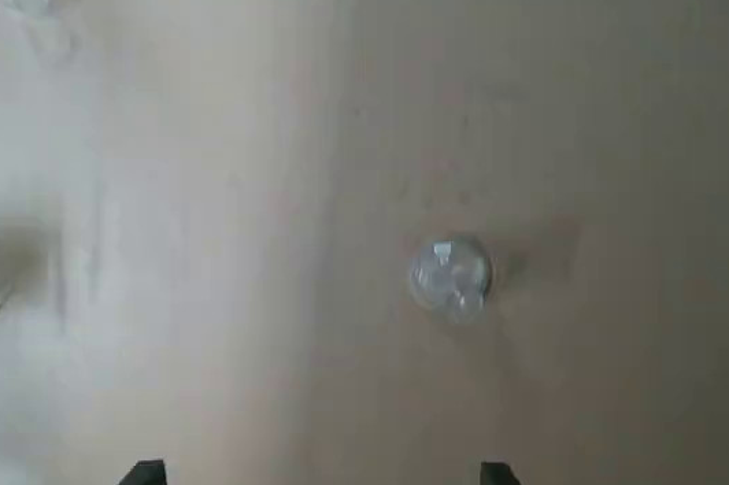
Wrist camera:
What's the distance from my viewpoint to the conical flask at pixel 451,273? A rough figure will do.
about 60 centimeters
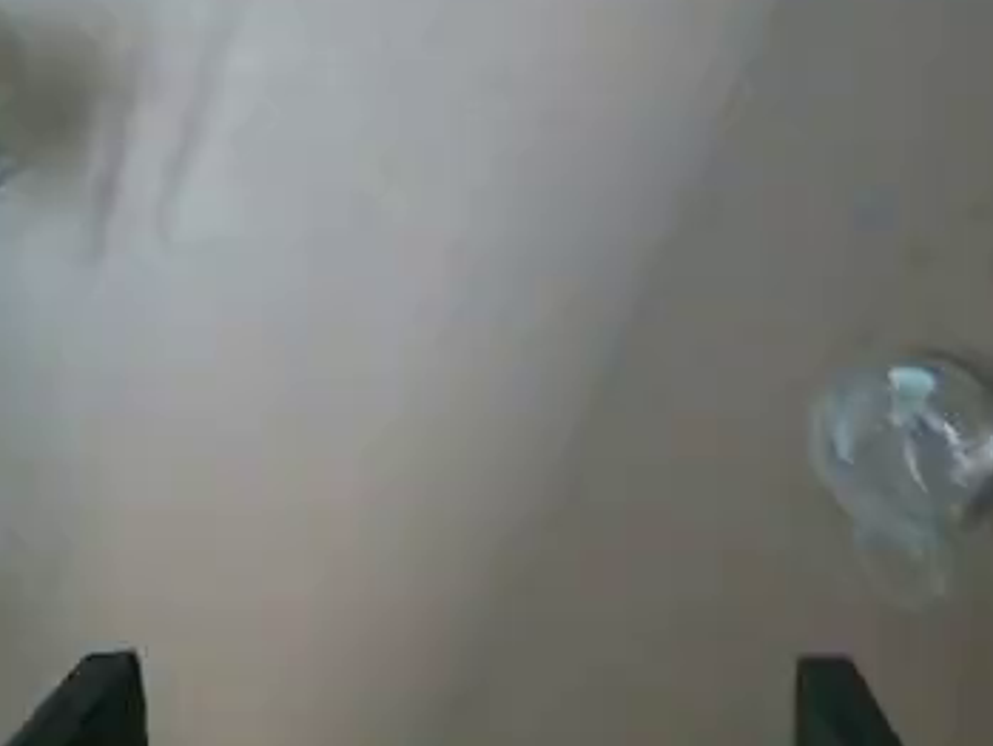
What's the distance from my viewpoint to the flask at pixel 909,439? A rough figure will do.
about 52 centimeters
